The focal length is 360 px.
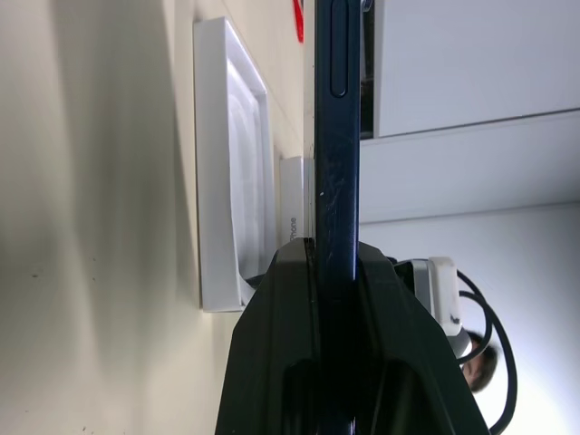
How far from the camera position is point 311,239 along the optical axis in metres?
0.092

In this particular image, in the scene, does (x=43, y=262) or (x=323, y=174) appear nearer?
(x=323, y=174)

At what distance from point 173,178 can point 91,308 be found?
0.080m

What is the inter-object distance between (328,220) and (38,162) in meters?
0.093

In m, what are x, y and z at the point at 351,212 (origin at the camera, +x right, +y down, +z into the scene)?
(0.012, -0.001, 0.072)

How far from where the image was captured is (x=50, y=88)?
11.2 cm

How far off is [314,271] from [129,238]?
101 millimetres

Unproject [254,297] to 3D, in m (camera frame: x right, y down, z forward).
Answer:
(-0.007, 0.016, 0.072)

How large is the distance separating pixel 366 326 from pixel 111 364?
11.3 cm

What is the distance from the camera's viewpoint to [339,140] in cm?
7.3

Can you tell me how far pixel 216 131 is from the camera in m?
0.207

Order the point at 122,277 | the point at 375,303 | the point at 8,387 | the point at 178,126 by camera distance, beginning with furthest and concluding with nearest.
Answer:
the point at 178,126, the point at 122,277, the point at 8,387, the point at 375,303

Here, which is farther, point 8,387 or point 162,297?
point 162,297

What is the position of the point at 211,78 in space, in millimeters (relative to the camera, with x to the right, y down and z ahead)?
(-48, -84, 213)

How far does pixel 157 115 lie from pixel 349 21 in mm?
127

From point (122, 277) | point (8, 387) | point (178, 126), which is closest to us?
point (8, 387)

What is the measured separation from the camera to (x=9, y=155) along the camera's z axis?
9.8 cm

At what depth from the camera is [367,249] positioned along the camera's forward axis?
8.3 centimetres

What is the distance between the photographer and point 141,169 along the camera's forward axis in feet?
0.515

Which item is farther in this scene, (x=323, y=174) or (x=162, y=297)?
(x=162, y=297)

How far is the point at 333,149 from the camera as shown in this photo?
0.073 metres

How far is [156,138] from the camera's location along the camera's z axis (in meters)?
0.171

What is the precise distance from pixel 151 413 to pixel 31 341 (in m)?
0.074
